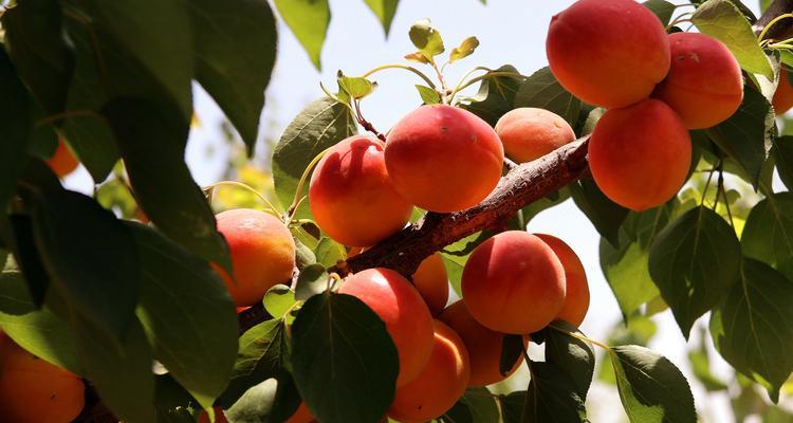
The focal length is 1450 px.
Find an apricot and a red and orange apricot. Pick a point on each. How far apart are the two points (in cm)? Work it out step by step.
Apricot: pixel (443, 158), depth ≈ 59.5 cm
Red and orange apricot: pixel (397, 315), depth ≈ 57.2 cm
Offset in the image plane ≈ 6.6 cm
Depth offset = 59.5 − 57.2 = 2.3 cm
Total distance = √(offset in the image plane² + depth offset²) = √(6.6² + 2.3²) = 7.0 cm
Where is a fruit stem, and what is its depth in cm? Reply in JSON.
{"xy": [402, 67], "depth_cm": 70.3}
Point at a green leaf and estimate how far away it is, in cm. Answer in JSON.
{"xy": [186, 315], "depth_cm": 50.1}
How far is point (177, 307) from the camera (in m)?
0.501
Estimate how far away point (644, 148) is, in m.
0.587
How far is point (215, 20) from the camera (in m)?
0.491
